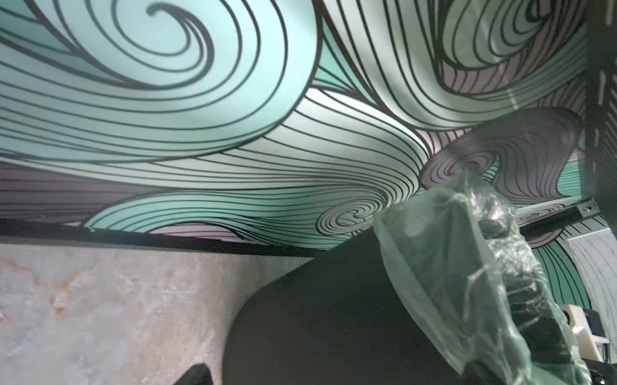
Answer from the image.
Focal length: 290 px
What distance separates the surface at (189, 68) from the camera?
approx. 179 mm
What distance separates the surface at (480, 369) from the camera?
approx. 80 mm
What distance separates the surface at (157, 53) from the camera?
approx. 169 mm
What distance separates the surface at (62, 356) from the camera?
approx. 213 mm
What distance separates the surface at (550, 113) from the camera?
approx. 282 mm
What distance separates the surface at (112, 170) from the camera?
approx. 231 mm
